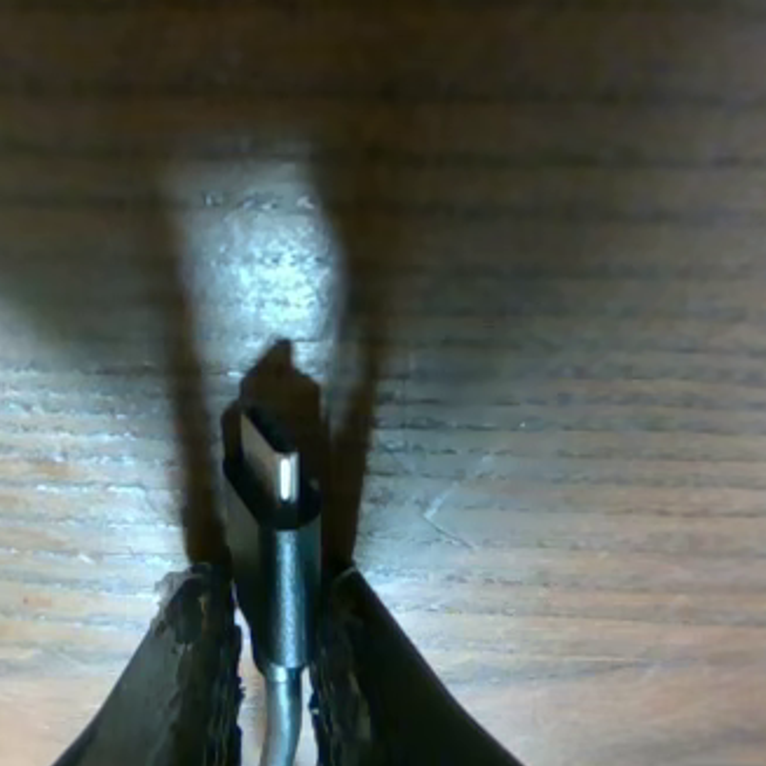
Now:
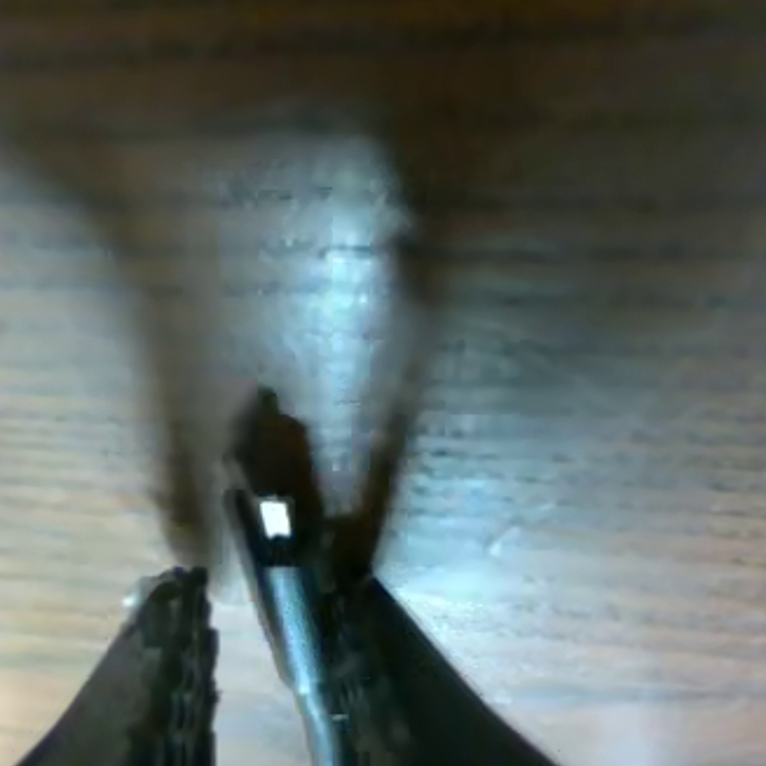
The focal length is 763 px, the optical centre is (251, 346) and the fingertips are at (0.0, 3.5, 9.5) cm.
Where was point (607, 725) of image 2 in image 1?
[529, 707]
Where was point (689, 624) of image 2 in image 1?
[613, 586]
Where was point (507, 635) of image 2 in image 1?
[438, 612]
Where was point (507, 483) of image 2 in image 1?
[449, 432]
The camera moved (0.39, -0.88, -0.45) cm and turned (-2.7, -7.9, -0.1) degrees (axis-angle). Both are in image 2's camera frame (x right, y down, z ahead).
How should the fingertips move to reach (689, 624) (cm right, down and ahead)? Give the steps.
Match in image 1: (613, 586)
Lens distortion: small
Corrected for the turn = (613, 586) rotated by (2.7, 7.9, 0.1) degrees = (745, 565)
Shift in y = 565 − 624 = -59 px
Pixels from centre = 565 − 346 = 219 px
Depth = (focal length × move down − pixels from centre × move ahead) ÷ shift = (763 × (-0.88) − 219 × (-0.45)) ÷ (-59) = (-671.44 − (-98.55)) ÷ (-59) = -572.89 ÷ (-59) = 9.7 cm
Right of the camera = (x − centre x) × depth ÷ focal length = (689 − 251) × 9.7 ÷ 763 = 5.6 cm
Down from the camera = (y − centre y) × depth ÷ focal length = (624 − 346) × 9.7 ÷ 763 = 3.5 cm
From the fingertips = (right, down, depth) − fingertips = (5.6, 3.5, 9.7) − (0.0, 3.5, 9.5) = (5.6, 0.0, 0.2) cm
Is that point where the fingertips would close? no
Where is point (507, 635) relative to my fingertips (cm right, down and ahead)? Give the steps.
Match in image 1: (438, 612)
Lens distortion: small
Corrected for the turn = (438, 612) rotated by (2.7, 7.9, 0.1) degrees = (550, 584)
Shift in y = 584 − 635 = -51 px
Pixels from centre = 584 − 346 = 238 px
Depth = (focal length × move down − pixels from centre × move ahead) ÷ shift = (763 × (-0.88) − 238 × (-0.45)) ÷ (-51) = (-671.44 − (-107.1)) ÷ (-51) = -564.34 ÷ (-51) = 11.1 cm
Right of the camera = (x − centre x) × depth ÷ focal length = (507 − 251) × 11.1 ÷ 763 = 3.7 cm
Down from the camera = (y − centre y) × depth ÷ focal length = (635 − 346) × 11.1 ÷ 763 = 4.2 cm
From the fingertips = (right, down, depth) − fingertips = (3.7, 4.2, 11.1) − (0.0, 3.5, 9.5) = (3.7, 0.7, 1.6) cm
Is that point where the fingertips would close? maybe
